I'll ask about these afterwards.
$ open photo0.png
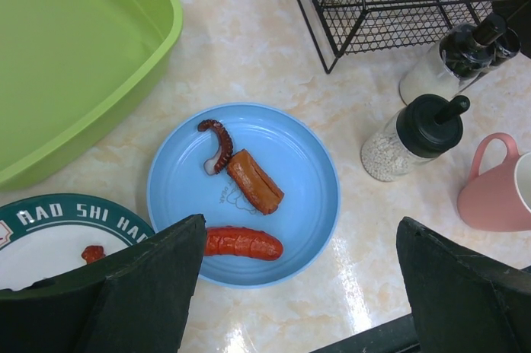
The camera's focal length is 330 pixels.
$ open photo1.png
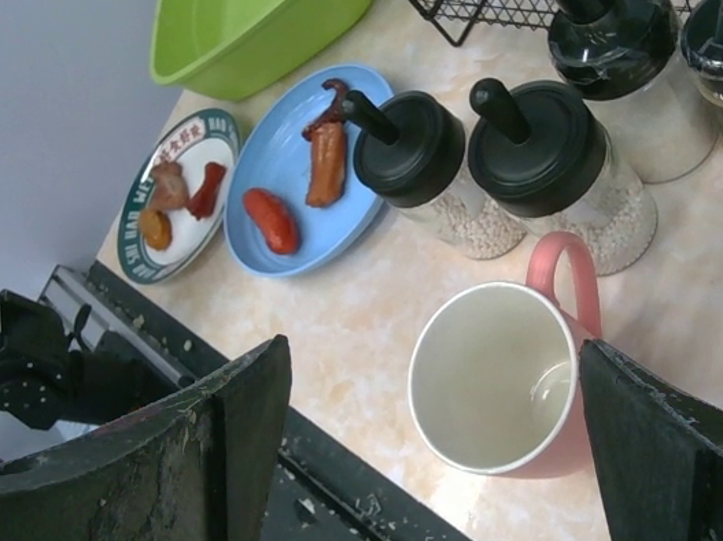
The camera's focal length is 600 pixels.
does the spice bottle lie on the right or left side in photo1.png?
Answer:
right
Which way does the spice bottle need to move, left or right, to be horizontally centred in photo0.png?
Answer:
left
